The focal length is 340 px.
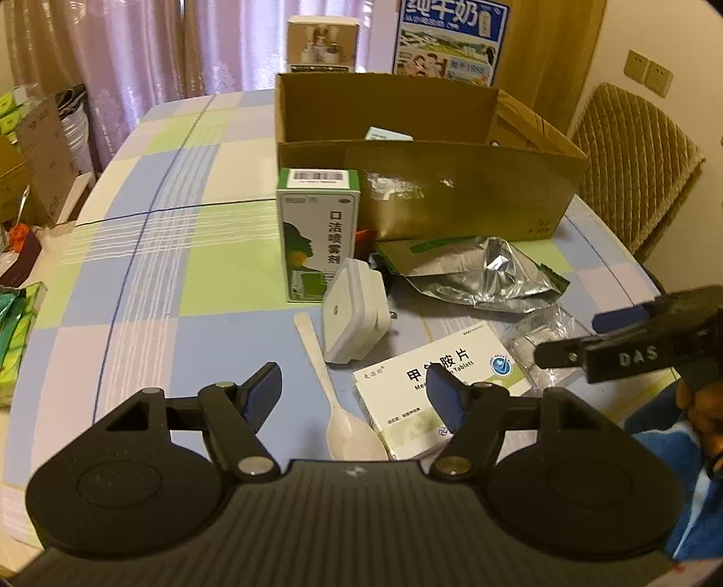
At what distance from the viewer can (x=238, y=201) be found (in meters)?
0.385

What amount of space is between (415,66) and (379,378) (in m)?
0.666

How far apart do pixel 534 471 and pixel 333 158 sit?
9.61 inches

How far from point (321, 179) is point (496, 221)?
0.693 ft

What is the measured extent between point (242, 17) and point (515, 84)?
1164 mm

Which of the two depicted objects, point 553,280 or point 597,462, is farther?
point 553,280

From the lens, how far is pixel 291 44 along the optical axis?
1.609ft

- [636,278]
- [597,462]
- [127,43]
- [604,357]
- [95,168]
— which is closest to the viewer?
[597,462]

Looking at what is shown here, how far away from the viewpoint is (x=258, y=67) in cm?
125.3

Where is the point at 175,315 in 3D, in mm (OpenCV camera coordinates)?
(-162, 25, 271)

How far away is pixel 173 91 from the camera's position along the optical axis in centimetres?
117.4

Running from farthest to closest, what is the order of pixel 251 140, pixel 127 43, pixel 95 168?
1. pixel 95 168
2. pixel 127 43
3. pixel 251 140

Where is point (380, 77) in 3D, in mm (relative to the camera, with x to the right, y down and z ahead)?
(32, -276, 381)

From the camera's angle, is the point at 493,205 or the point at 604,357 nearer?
the point at 604,357

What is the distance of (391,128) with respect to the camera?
1.460 ft

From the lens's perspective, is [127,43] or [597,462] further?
[127,43]

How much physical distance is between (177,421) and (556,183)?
38.6 cm

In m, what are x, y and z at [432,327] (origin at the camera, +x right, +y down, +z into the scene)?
(0.066, 0.035, 0.286)

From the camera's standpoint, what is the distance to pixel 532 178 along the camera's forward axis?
0.299 m

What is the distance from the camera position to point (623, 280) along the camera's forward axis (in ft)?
1.153

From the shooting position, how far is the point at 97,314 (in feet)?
0.851

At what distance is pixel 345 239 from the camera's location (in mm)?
244

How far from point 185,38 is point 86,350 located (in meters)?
1.453
